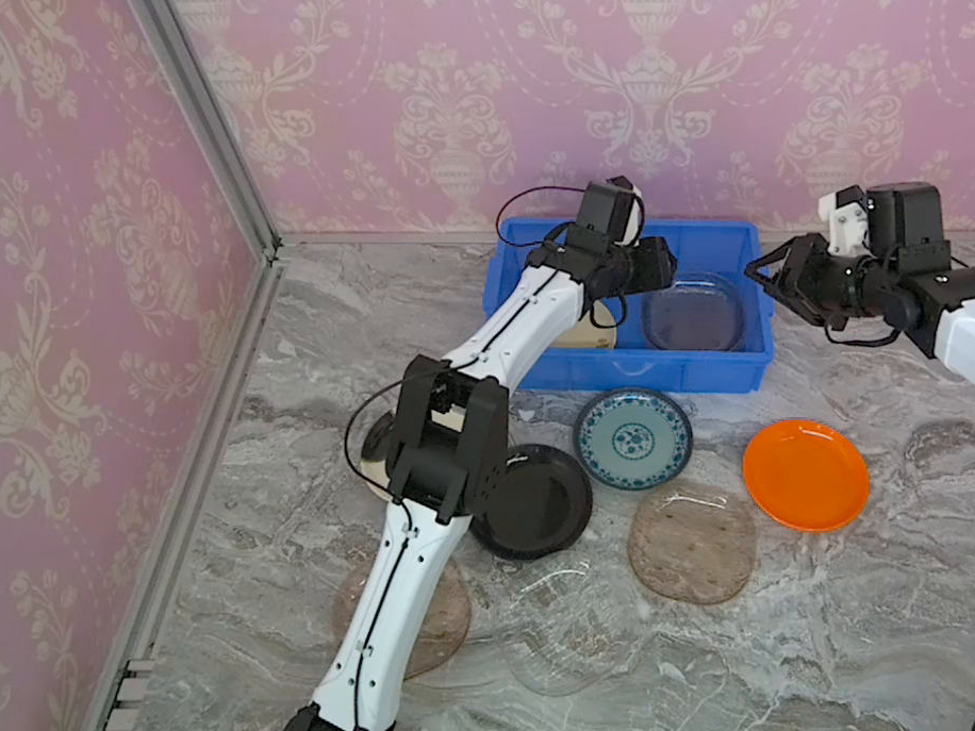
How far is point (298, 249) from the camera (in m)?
1.241
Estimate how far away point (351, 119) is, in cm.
110.7
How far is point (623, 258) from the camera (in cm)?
94.8
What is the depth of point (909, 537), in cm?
92.6
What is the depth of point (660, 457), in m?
0.990
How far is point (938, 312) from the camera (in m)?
0.642
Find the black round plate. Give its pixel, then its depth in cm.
(509, 511), 93.7 cm
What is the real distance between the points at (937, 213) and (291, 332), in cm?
86.1
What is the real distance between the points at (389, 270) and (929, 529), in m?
0.827
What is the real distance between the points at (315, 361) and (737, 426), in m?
0.582
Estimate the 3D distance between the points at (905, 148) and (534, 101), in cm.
53.8
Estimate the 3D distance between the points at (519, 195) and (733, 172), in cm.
37.5
